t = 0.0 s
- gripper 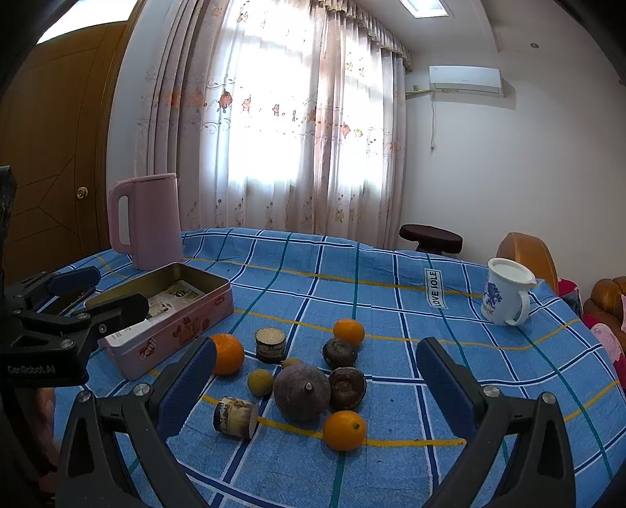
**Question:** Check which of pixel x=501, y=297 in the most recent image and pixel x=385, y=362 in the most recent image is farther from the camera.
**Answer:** pixel x=501, y=297 in the most recent image

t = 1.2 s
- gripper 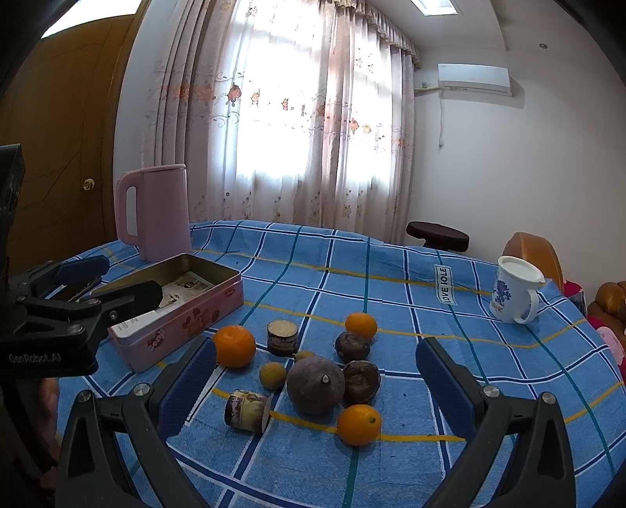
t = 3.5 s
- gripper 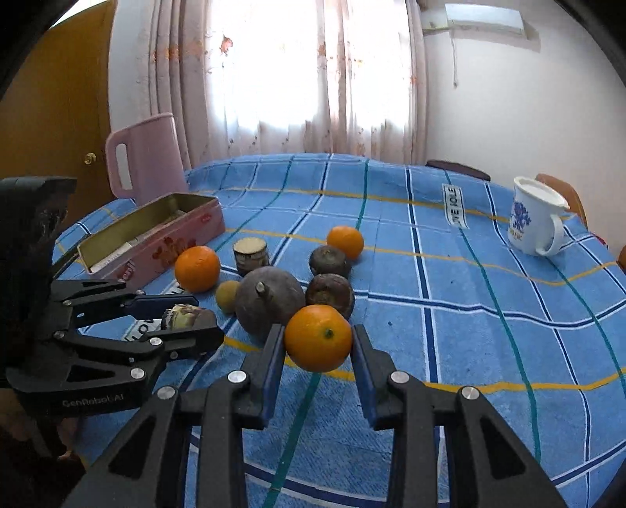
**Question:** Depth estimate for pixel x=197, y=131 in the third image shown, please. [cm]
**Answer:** approximately 90.2 cm

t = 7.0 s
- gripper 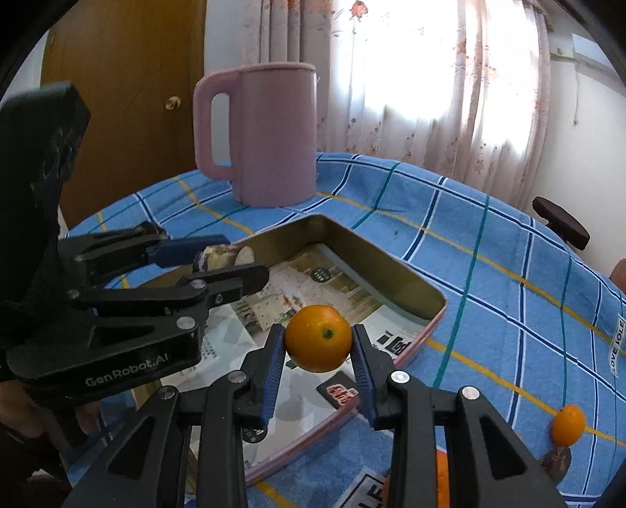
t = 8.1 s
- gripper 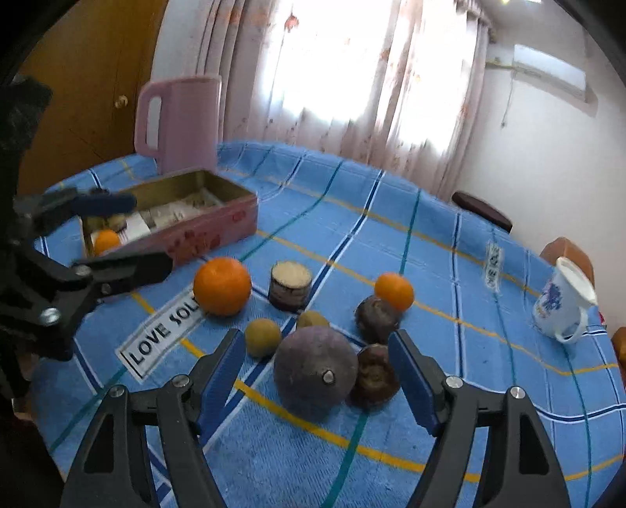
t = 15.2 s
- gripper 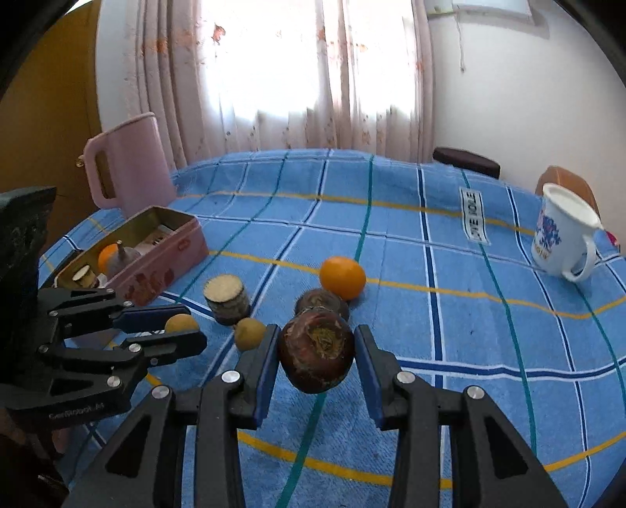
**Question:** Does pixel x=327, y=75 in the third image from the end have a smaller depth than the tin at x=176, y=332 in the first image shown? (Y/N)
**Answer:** N

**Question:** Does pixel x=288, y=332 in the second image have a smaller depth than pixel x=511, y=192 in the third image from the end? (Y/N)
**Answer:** Y

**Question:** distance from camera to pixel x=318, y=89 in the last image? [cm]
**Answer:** approximately 108.7 cm

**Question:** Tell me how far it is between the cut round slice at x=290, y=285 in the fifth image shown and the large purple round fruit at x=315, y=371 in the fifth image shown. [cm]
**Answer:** approximately 8.2 cm

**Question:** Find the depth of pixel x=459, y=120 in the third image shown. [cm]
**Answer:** approximately 172.1 cm

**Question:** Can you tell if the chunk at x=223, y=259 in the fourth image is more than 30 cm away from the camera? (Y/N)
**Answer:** N

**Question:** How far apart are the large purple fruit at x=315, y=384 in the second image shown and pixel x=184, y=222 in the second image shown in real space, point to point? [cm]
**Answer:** approximately 48.6 cm

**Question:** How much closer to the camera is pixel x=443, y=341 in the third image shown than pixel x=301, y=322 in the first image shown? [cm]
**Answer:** 17.3 cm

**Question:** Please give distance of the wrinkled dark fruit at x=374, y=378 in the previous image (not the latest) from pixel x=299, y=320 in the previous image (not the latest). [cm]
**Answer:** approximately 6.7 cm

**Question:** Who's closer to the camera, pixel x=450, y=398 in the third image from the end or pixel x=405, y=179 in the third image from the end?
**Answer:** pixel x=450, y=398 in the third image from the end

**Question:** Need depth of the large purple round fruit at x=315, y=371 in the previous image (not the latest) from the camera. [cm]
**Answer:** approximately 11.1 cm

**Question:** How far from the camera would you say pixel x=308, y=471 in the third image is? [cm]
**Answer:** approximately 9.0 cm

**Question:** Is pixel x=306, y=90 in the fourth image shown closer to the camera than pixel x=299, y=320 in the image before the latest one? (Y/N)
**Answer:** N

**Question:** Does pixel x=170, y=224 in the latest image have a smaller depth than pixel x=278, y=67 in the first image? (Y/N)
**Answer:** Y

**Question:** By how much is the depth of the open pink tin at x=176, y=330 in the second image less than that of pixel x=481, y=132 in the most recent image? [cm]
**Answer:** 134.6 cm

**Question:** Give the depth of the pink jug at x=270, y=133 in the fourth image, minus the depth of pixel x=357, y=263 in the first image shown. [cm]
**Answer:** -19.1 cm

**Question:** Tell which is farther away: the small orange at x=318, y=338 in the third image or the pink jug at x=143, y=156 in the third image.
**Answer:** the pink jug

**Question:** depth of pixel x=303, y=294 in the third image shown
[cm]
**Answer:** approximately 16.3 cm

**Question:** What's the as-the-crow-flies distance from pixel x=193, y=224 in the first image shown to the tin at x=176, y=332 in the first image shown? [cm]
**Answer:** approximately 99.1 cm

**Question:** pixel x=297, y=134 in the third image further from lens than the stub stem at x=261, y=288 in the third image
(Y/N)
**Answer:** Y

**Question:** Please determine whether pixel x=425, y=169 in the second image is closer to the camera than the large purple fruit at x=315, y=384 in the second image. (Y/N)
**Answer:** N

